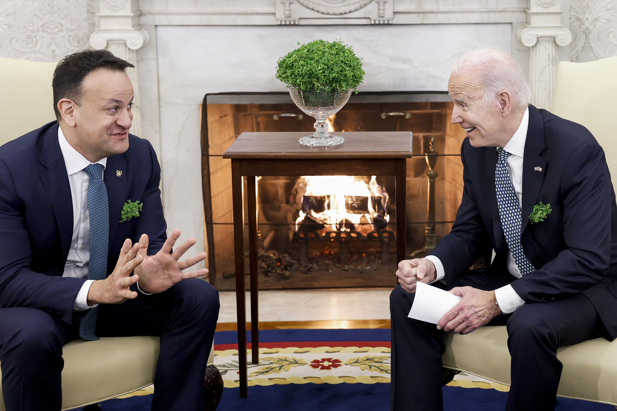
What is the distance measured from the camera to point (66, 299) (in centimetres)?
177

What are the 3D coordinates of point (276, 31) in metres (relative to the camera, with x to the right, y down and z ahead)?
(-0.16, -0.89, 3.46)

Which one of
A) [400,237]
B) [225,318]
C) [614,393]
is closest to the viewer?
[614,393]

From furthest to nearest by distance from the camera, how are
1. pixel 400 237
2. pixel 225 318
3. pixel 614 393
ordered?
pixel 225 318, pixel 400 237, pixel 614 393

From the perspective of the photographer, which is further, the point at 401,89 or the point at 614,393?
the point at 401,89

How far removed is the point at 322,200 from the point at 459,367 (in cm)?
189

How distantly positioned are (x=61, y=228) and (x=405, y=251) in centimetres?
185

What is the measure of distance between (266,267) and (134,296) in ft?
6.72

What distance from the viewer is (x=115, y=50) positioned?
11.0 feet

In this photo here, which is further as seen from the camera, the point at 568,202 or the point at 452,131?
the point at 452,131

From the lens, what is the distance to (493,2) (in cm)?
337

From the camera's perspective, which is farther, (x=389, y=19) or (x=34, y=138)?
(x=389, y=19)

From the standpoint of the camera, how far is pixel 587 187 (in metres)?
1.81

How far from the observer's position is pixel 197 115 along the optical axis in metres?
3.59

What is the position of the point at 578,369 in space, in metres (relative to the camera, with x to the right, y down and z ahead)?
(0.68, 0.41, 1.70)

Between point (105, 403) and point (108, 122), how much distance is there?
1.12 meters

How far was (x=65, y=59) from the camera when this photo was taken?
1950 mm

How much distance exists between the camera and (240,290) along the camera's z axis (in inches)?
95.2

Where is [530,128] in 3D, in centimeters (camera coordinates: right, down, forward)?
(64, -22, 192)

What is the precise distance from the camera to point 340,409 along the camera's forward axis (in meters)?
2.38

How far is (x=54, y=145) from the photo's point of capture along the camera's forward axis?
1936 millimetres

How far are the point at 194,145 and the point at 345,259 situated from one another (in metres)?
1.03

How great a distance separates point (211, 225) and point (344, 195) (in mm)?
735
